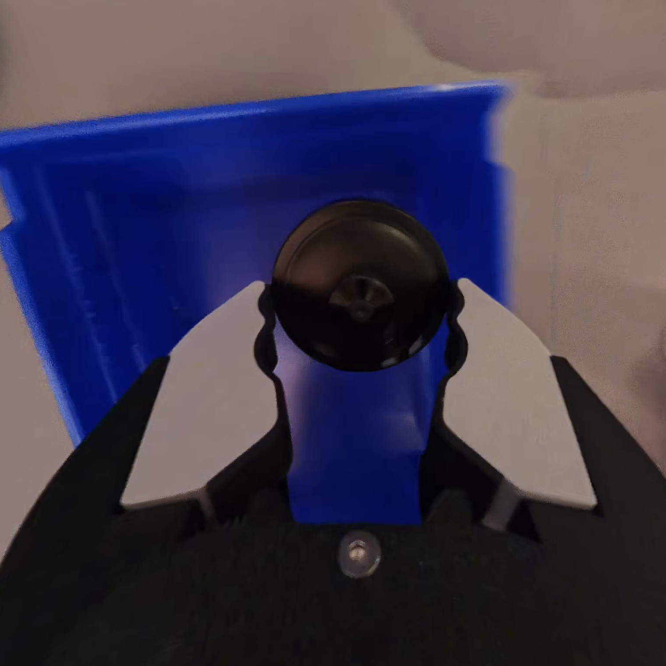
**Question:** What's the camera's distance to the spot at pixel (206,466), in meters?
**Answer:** It's 0.068 m away.

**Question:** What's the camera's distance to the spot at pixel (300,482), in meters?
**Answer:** It's 0.311 m away.

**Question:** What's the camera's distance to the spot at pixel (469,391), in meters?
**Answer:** It's 0.078 m away.

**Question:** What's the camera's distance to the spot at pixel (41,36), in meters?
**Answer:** It's 0.212 m away.

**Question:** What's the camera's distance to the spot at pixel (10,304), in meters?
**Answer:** It's 0.264 m away.

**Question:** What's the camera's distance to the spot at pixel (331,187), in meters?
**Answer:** It's 0.236 m away.

